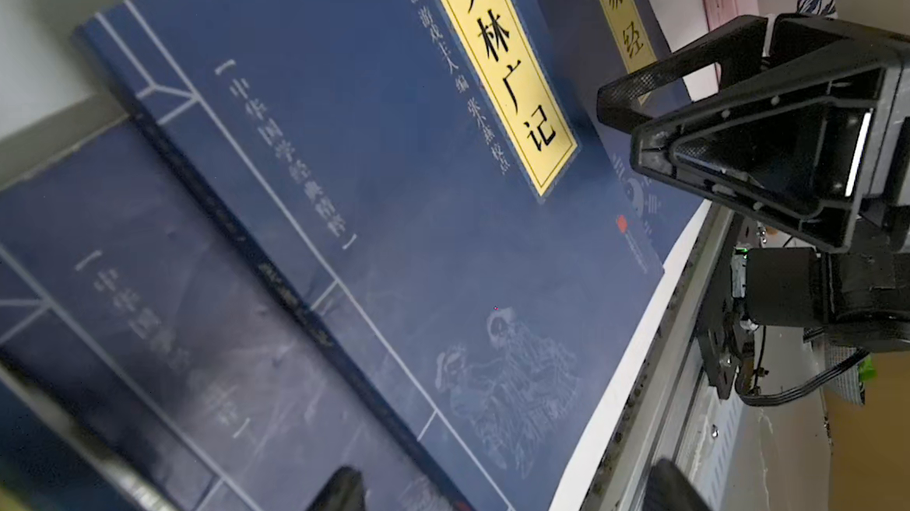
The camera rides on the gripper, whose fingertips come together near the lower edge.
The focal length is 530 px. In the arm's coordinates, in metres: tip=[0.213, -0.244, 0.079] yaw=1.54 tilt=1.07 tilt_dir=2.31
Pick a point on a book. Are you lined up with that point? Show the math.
Book: at (335, 77)
Where the gripper would land, going straight down: (304, 436)
Gap right in the image ≈ -0.006 m (measured parallel to the ground, though from here the point appears right of the landing spot)
Gap up in the image ≈ 0.082 m
Image right, in the arm's axes = (cos(yaw), sin(yaw)) = (cos(1.54), sin(1.54)) = (0.031, 1.000)
Image up, in the arm's axes = (-sin(yaw), cos(yaw)) = (-1.000, 0.031)
Move = gap right × image right + gap up × image up = -0.006 × (0.031, 1.000) + 0.082 × (-1.000, 0.031) = (-0.082, -0.003) m
Target = tip + move = (0.213, -0.244) + (-0.082, -0.003) = (0.131, -0.247) m
Length of the move = √((-0.082)² + (-0.003)²) = 0.082 m
Lined up (within 0.02 m)? 0.082 ≥ 0.02, so no
